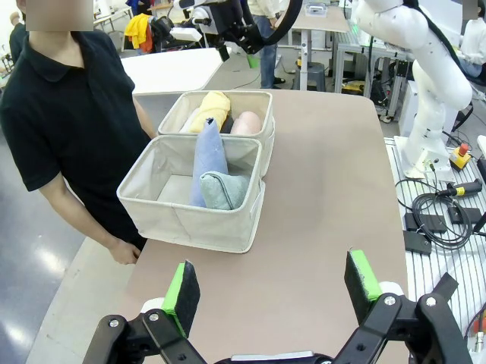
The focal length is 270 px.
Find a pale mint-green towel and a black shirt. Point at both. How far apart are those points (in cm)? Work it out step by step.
Pale mint-green towel: at (223, 191), depth ≈ 48.6 cm
Black shirt: at (70, 121), depth ≈ 53.2 cm
Offset in the image plane ≈ 39.3 cm
Depth offset = 53.2 − 48.6 = 4.6 cm
Straight-line distance = √(offset in the image plane² + depth offset²) = √(39.3² + 4.6²) = 39.6 cm
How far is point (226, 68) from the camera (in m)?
3.47
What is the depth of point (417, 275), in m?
0.62
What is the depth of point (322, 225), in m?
0.61
